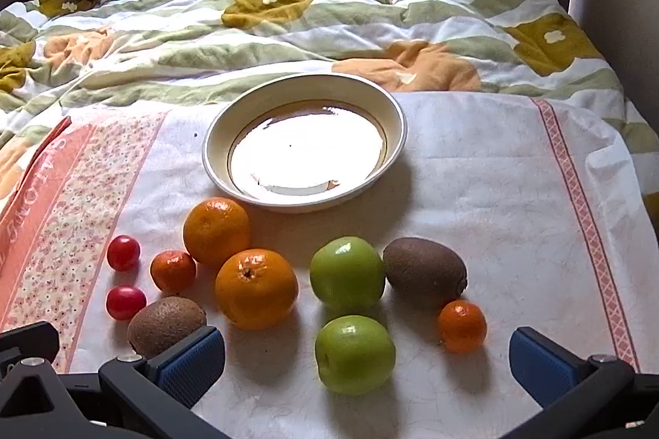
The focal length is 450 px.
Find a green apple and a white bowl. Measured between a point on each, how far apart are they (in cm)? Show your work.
Green apple: at (355, 353), depth ≈ 27.3 cm
White bowl: at (328, 139), depth ≈ 45.9 cm
Offset in the image plane ≈ 17.3 cm
Depth offset = 45.9 - 27.3 = 18.6 cm
Total distance = √(offset in the image plane² + depth offset²) = √(17.3² + 18.6²) = 25.4 cm
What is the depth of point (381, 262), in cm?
32.7
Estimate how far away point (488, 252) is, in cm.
37.0
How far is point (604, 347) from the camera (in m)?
0.306
